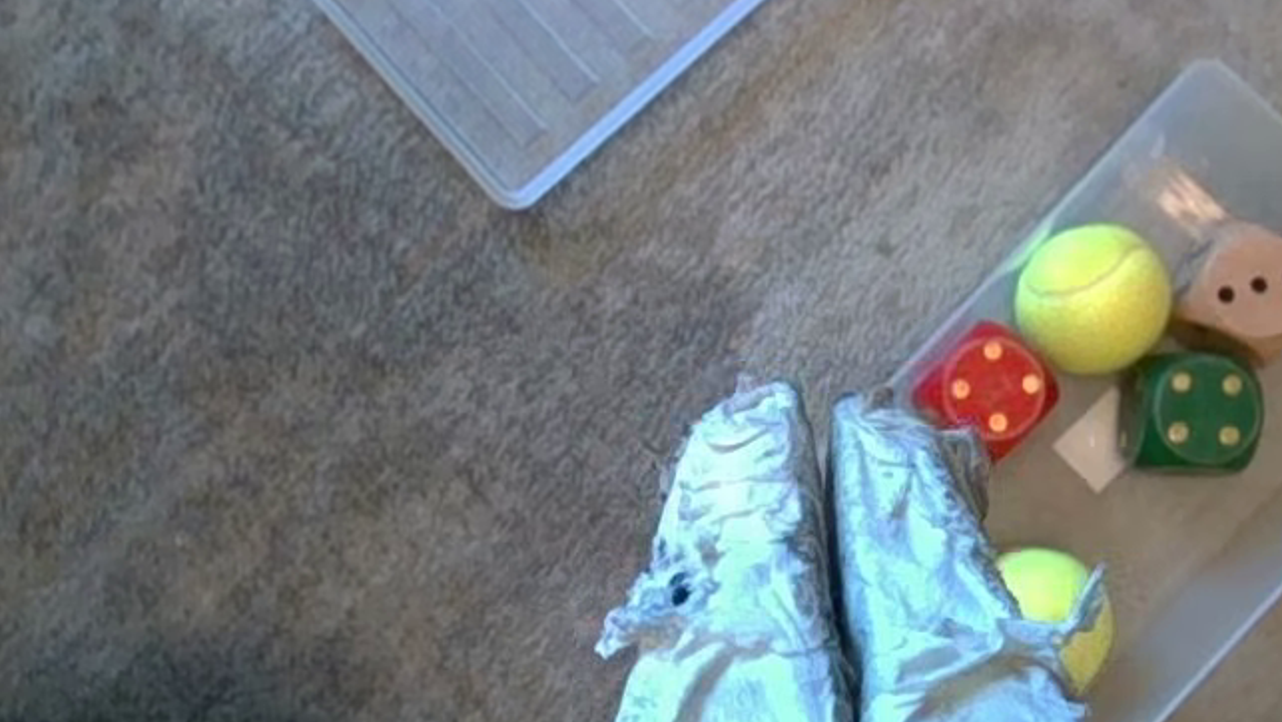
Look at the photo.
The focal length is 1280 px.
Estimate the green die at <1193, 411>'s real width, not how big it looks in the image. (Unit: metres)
Approximately 0.058 m.
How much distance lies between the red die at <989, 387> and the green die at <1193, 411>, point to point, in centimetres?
Approximately 8.8 cm.
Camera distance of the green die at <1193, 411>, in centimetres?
That's 54.4 cm.
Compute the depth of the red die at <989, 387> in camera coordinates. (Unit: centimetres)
Depth: 54.5 cm.
